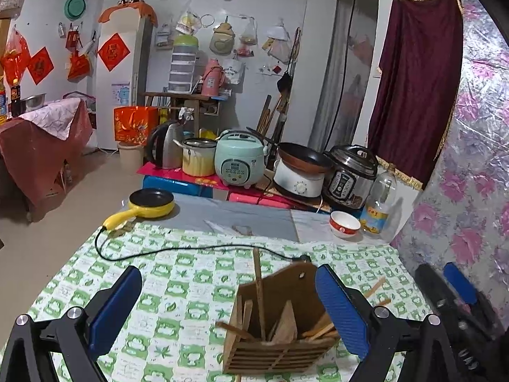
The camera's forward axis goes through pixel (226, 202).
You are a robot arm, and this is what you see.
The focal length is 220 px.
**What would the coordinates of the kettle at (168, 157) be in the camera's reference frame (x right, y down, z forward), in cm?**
[-28.5, -23.3, 96.9]

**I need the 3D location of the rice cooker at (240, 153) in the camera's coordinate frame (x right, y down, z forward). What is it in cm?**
[4.5, -20.5, 82.0]

